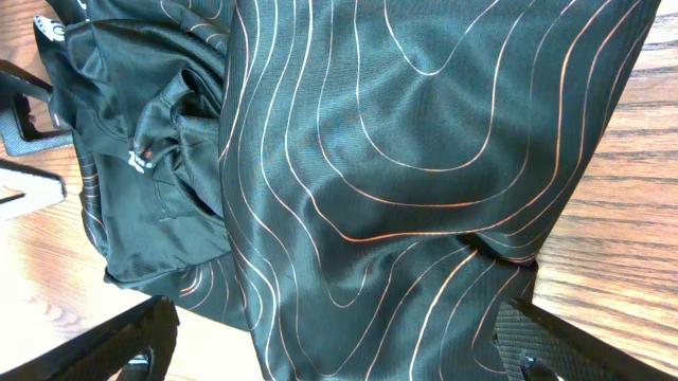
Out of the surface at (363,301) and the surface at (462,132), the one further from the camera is the surface at (363,301).
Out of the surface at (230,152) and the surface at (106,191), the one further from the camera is the surface at (106,191).
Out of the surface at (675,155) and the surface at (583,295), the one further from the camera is the surface at (583,295).
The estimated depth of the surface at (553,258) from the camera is 154 millimeters.
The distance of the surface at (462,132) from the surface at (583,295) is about 98 millimeters.
